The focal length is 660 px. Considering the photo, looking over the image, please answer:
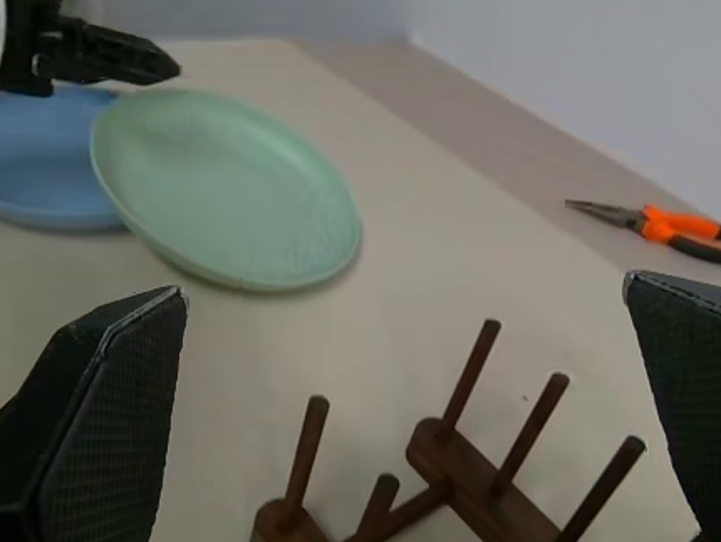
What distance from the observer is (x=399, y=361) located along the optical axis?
391 millimetres

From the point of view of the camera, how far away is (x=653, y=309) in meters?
0.095

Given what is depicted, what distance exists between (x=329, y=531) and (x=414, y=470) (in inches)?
2.27

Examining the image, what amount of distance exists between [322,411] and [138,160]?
0.284 meters

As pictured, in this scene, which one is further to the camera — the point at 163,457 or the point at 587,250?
the point at 587,250

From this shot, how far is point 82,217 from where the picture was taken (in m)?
0.404

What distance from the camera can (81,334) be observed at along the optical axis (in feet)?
0.244

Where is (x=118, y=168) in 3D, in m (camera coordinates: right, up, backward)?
(-0.162, 0.068, -0.438)

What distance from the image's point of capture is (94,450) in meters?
0.067

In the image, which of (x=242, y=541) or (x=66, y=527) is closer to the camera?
(x=66, y=527)

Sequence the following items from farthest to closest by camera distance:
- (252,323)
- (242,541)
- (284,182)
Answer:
(284,182)
(252,323)
(242,541)

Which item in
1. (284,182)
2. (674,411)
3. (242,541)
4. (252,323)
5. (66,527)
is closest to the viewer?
(66,527)

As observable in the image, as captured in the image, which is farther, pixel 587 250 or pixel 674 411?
pixel 587 250

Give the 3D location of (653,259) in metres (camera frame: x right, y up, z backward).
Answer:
(0.250, 0.010, -0.573)

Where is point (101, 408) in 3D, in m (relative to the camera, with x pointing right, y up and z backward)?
(-0.027, -0.014, -0.069)

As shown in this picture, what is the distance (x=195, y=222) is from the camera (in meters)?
0.453

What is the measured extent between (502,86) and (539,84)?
0.170ft

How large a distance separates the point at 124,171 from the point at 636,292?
1.322ft

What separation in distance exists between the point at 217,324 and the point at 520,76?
0.548 metres

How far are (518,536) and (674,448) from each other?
0.230 m

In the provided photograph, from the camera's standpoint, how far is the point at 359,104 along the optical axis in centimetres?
71.8

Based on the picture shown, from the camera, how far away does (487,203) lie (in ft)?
1.923

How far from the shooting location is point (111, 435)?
71 mm
